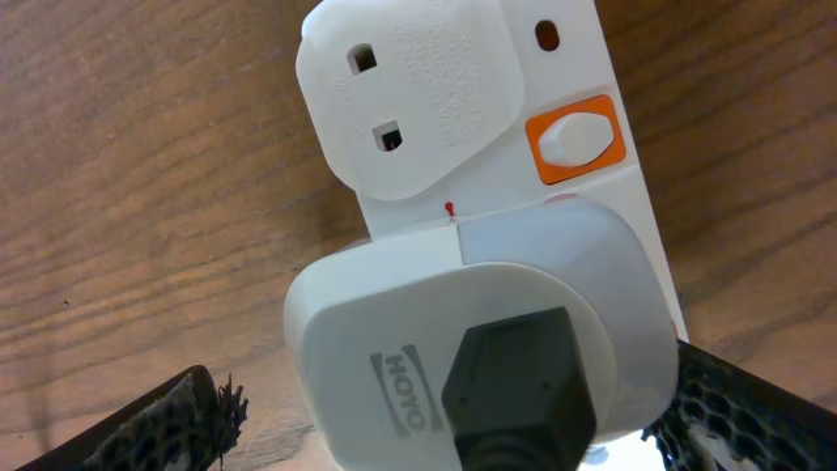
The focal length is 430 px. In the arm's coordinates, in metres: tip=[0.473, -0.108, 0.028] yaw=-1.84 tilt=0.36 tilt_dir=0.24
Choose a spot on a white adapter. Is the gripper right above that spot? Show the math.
White adapter: pixel (461, 90)
Spot straight below the gripper: (413, 389)
Gap right in the picture: about 0.009 m
Gap up in the picture: about 0.066 m
Picture right, in the arm's axes = (cos(yaw), sin(yaw)) = (cos(-1.84), sin(-1.84)) = (-0.266, -0.964)
Picture up, in the arm's axes = (-sin(yaw), cos(yaw)) = (0.964, -0.266)
Move = gap right * picture right + gap up * picture up = 0.009 * (-0.266, -0.964) + 0.066 * (0.964, -0.266) = (0.061, -0.026) m
Target = tip + move = (0.473, -0.108) + (0.061, -0.026) = (0.534, -0.134) m
Distance to move = sqrt(0.061^2 + (-0.026)^2) = 0.066 m
Lined up (within 0.02 m)? 0.066 >= 0.02, so no
